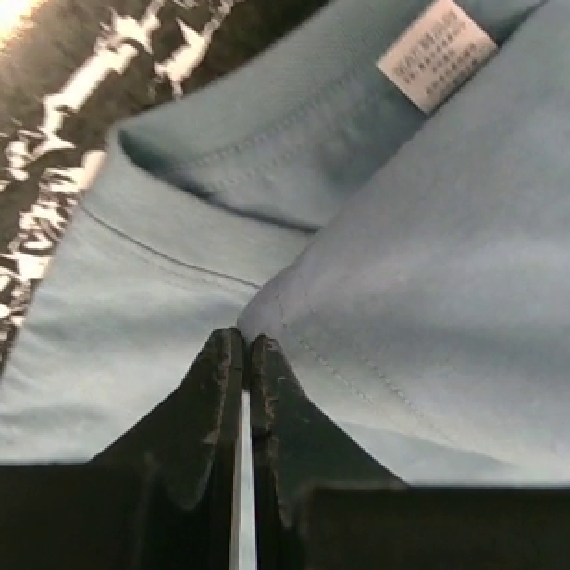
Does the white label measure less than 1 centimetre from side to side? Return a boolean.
false
